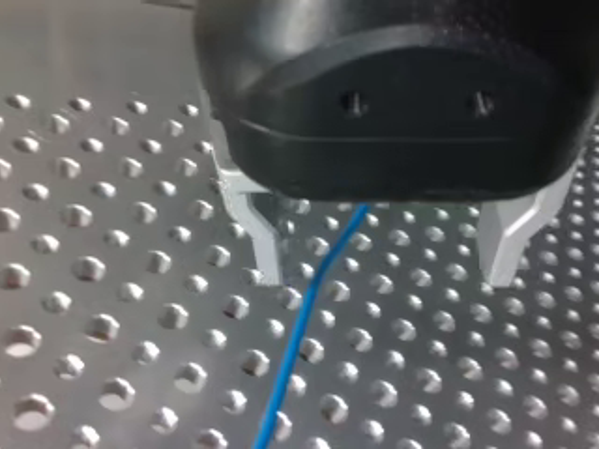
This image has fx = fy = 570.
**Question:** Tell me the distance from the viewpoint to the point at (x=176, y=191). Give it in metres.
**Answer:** 0.207 m

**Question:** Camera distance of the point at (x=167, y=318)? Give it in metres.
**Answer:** 0.175 m

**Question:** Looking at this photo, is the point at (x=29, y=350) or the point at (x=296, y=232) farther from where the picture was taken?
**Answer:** The point at (x=296, y=232)

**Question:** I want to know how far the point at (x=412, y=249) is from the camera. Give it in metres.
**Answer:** 0.232 m

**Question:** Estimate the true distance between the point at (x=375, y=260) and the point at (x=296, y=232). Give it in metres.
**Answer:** 0.033 m

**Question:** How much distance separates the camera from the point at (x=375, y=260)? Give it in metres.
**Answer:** 0.221 m

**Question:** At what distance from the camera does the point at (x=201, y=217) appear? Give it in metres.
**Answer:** 0.203 m

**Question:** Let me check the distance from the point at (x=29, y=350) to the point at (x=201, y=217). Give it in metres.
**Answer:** 0.070 m

